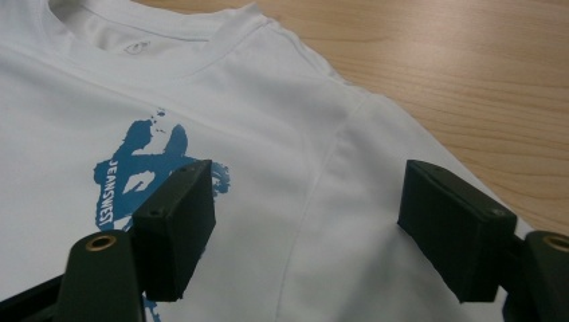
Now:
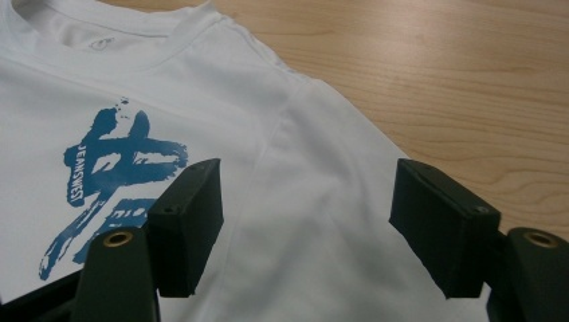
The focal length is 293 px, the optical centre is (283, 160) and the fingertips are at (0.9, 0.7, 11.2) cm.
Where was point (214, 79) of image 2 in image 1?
[259, 90]
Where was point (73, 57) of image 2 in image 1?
[107, 61]
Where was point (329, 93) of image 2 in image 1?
[394, 111]
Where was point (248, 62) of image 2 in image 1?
[298, 72]
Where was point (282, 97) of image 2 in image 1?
[339, 114]
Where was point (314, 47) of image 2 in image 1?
[370, 56]
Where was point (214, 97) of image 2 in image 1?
[259, 111]
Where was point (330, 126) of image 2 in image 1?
[396, 151]
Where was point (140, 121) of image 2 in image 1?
[177, 136]
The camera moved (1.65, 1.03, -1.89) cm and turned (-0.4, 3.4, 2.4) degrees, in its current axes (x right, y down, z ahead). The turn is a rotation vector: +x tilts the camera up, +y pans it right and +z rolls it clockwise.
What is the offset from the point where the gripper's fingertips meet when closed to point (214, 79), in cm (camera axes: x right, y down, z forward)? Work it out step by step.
Same point in image 1: (259, 90)
Lens distortion: small
With the camera's turn undone = (259, 90) rotated by (0.4, -3.4, -2.4) degrees = (238, 89)
Shift in x = 238 - 214 = 24 px
Pixels from centre = 238 - 283 = -45 px
Depth = (focal length * move right - pixels from centre * move ahead) / shift = (293 * 1.65 - (-45) * (-1.89)) / 24 = (483.45 - 85.05) / 24 = 398.4 / 24 = 16.6 cm
Right of the camera = (x - centre x) * depth / focal length = (214 - 283) * 16.6 / 293 = -3.9 cm
Down from the camera = (y - centre y) * depth / focal length = (79 - 160) * 16.6 / 293 = -4.6 cm
Offset = (right, down, depth) - fingertips = (-3.9, -4.6, 16.6) - (0.9, 0.7, 11.2) = (-4.8, -5.3, 5.4) cm
Between the fingers? no
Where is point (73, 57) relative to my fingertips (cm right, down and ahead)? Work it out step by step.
Same point in image 1: (107, 61)
Lens distortion: small
With the camera's turn undone = (107, 61) rotated by (0.4, -3.4, -2.4) degrees = (78, 63)
Shift in y = 63 - 57 = 6 px, too small to triangulate
Depth ~ 18.0 cm
Right of the camera ~ -13.1 cm
Down from the camera ~ -6.5 cm
Offset = (right, down, depth) - fingertips = (-13.1, -6.5, 18.0) - (0.9, 0.7, 11.2) = (-14.0, -7.2, 6.8) cm
Between the fingers? no
